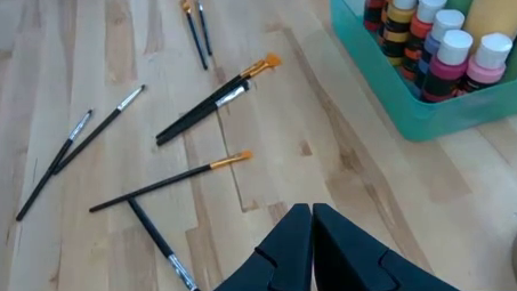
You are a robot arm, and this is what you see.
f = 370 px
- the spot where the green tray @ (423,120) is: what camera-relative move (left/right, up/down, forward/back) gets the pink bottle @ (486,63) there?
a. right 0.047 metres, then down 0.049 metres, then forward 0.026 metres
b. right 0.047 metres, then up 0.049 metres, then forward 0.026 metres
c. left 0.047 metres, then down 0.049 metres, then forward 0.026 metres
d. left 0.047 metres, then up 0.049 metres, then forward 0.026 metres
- c
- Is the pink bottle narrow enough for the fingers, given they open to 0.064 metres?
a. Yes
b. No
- a
